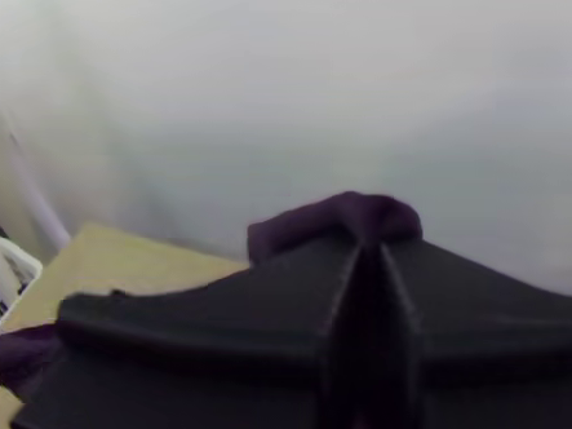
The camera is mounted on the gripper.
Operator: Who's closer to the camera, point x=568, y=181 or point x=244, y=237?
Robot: point x=568, y=181
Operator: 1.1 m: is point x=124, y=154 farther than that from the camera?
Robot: no
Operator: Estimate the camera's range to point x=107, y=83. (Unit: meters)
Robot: 0.625 m
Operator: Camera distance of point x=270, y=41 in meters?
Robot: 0.452 m
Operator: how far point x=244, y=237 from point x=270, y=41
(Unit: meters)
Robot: 0.363 m
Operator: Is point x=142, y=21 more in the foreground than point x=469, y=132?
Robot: no
